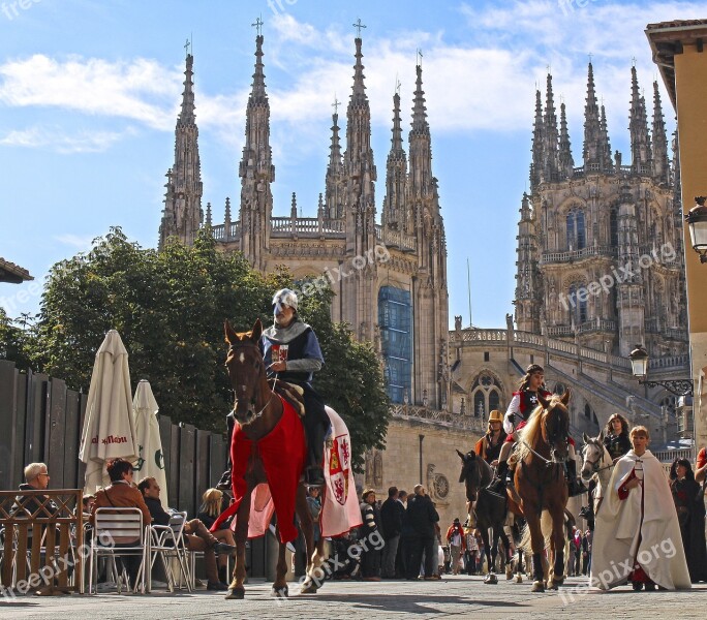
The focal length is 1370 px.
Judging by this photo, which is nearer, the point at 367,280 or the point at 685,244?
the point at 685,244

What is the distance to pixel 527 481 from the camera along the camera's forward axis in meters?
13.3

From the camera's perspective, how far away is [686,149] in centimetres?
2497

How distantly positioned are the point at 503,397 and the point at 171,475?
5345 centimetres

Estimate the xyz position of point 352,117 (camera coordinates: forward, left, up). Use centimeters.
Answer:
(5781, 2, 814)

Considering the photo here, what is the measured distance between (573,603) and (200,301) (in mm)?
25133

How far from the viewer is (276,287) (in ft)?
125

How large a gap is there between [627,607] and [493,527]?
8.21 meters

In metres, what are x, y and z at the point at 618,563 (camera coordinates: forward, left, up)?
(12.89, -2.50, -2.39)

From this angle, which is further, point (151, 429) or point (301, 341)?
point (151, 429)

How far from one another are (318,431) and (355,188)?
46465 millimetres

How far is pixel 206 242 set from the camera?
1473 inches

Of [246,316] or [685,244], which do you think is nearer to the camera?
[685,244]

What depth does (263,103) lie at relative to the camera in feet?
185

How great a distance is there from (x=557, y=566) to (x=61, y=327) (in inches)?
887

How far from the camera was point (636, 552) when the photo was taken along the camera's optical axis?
1291cm

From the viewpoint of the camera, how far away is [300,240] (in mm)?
57344

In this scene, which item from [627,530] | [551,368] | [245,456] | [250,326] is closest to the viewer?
[245,456]

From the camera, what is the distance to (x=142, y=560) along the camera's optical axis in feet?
43.1

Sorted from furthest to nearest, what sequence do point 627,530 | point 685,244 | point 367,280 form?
point 367,280 → point 685,244 → point 627,530

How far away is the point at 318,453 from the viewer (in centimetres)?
1124

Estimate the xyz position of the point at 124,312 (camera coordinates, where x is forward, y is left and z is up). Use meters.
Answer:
(33.69, 5.63, -0.06)

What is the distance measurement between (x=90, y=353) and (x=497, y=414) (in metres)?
18.1
